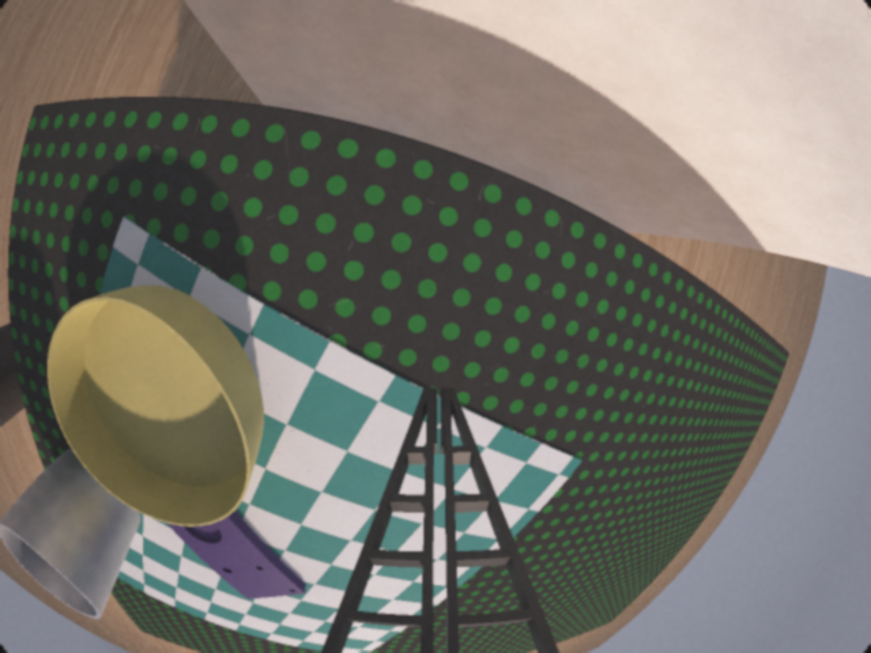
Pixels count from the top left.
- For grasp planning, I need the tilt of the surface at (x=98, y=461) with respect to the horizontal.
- Approx. 89°.
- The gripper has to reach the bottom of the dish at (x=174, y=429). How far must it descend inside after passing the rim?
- Approx. 0.04 m.
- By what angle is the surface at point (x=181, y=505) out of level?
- Approx. 89°.
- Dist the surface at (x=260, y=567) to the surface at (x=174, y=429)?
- Approx. 0.15 m.
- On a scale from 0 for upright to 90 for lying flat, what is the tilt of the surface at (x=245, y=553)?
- Approx. 90°.
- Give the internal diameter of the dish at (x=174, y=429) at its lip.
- Approx. 0.14 m.
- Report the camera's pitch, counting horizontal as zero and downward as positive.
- Approx. 69°.
